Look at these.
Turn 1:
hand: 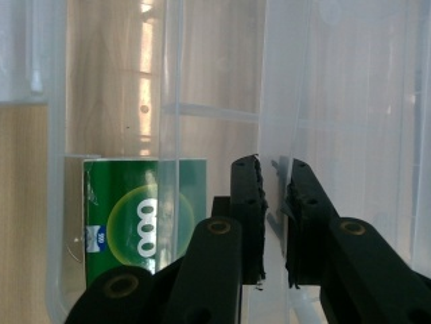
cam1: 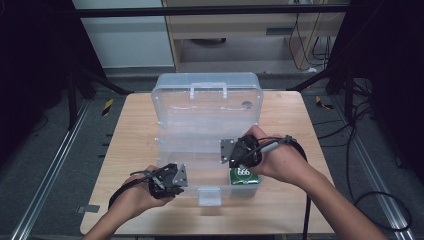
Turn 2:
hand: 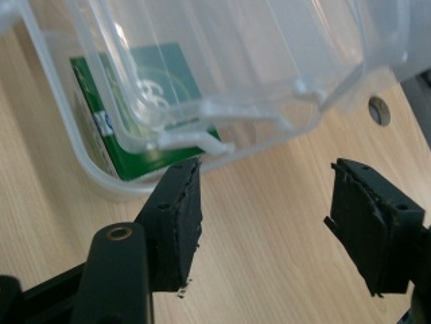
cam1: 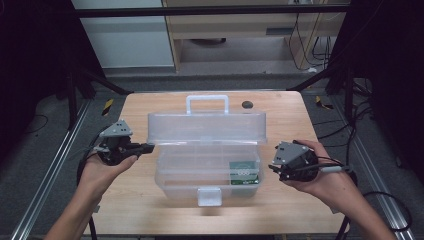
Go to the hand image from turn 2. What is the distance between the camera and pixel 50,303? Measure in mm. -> 64
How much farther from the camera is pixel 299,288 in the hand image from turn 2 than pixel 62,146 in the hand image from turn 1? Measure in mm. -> 72
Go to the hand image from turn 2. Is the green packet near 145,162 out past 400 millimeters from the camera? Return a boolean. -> false
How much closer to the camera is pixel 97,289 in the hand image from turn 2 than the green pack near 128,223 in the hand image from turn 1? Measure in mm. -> 120
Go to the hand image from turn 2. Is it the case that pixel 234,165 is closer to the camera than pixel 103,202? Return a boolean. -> false
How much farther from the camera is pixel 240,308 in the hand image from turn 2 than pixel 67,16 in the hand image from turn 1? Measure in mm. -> 41
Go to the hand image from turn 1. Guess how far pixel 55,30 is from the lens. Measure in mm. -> 141
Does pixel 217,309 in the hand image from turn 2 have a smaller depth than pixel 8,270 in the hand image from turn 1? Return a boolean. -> false
